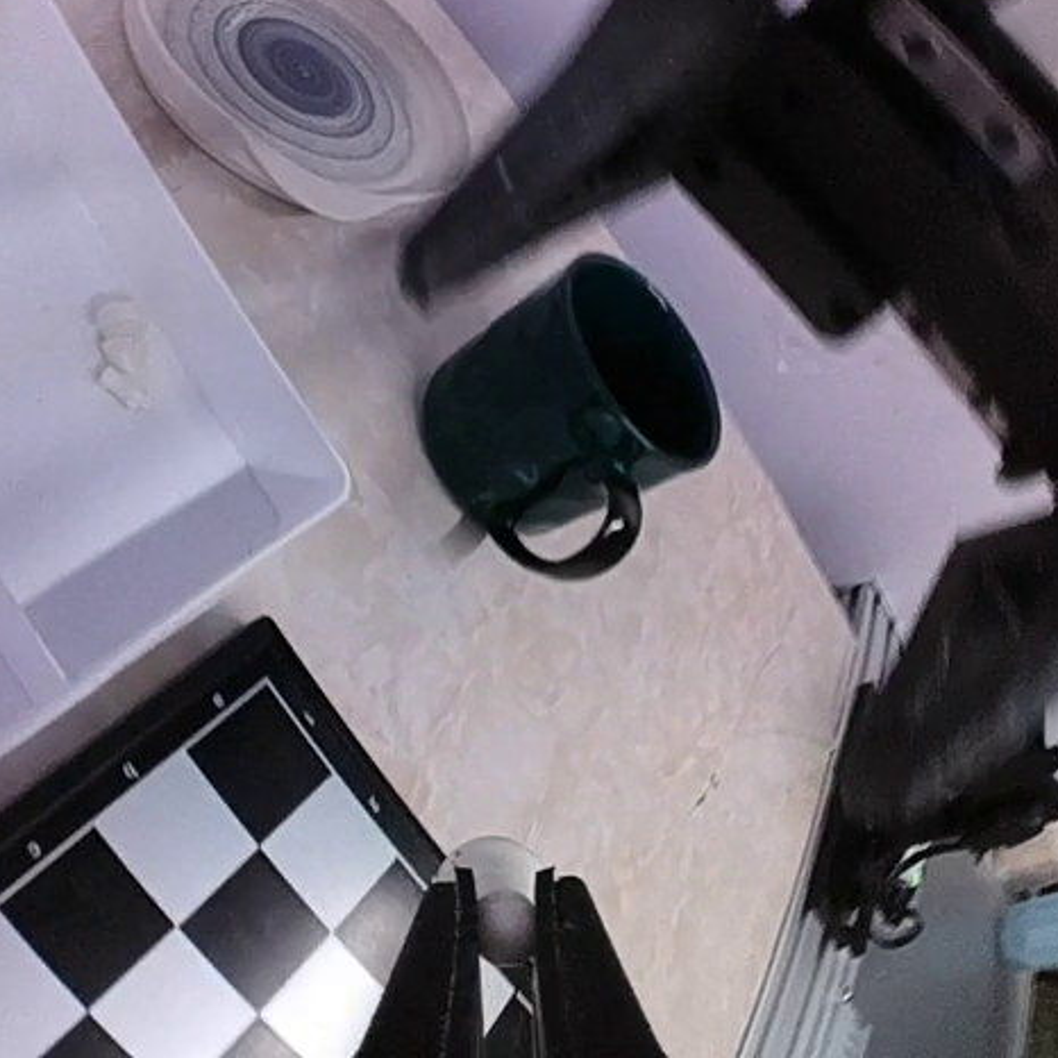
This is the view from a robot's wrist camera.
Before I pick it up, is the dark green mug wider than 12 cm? nope
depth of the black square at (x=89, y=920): Its depth is about 15.2 cm.
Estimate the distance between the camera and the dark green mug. The depth is 26.0 cm.
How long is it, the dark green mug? 11.6 cm, roughly.
